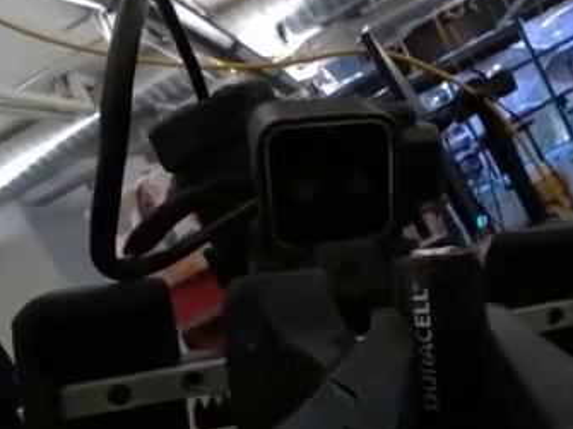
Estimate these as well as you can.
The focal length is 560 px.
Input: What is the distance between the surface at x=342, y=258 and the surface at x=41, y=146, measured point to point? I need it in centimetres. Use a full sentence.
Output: distance from the surface at x=342, y=258 to the surface at x=41, y=146 is roughly 437.3 cm
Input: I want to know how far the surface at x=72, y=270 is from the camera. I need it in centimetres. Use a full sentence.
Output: The surface at x=72, y=270 lies at roughly 432.1 cm from the camera.
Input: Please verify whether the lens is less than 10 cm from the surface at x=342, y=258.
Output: No
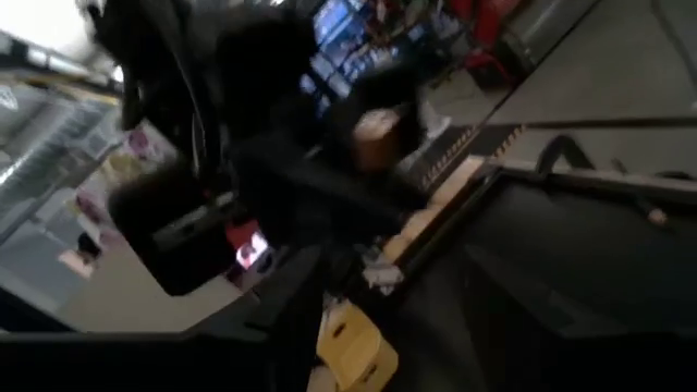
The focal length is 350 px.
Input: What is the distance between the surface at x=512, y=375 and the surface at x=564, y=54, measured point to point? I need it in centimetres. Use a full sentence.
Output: distance from the surface at x=512, y=375 to the surface at x=564, y=54 is roughly 348.4 cm
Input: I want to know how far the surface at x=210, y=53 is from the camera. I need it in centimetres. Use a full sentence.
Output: The surface at x=210, y=53 lies at roughly 18.1 cm from the camera.
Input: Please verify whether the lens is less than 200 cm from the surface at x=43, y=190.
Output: No
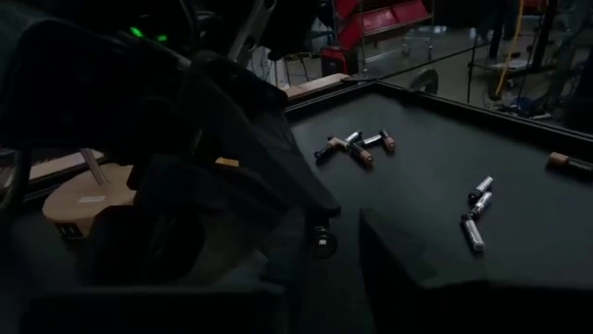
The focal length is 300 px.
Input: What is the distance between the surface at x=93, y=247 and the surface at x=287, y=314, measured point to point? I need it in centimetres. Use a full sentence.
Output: distance from the surface at x=93, y=247 to the surface at x=287, y=314 is roughly 13.1 cm
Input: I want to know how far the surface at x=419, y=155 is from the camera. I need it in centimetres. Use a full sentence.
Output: The surface at x=419, y=155 lies at roughly 43.3 cm from the camera.
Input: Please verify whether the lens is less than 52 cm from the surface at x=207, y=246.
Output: Yes
